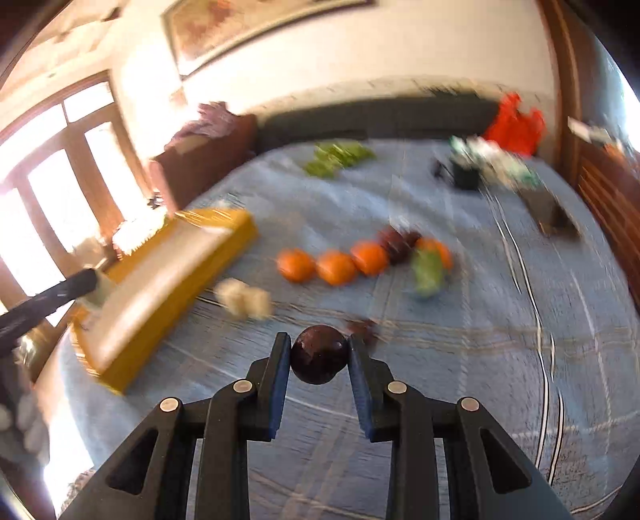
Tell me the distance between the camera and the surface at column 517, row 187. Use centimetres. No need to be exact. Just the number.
31
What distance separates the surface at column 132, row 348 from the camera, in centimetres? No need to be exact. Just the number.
20
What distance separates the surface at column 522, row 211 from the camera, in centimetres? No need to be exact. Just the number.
27
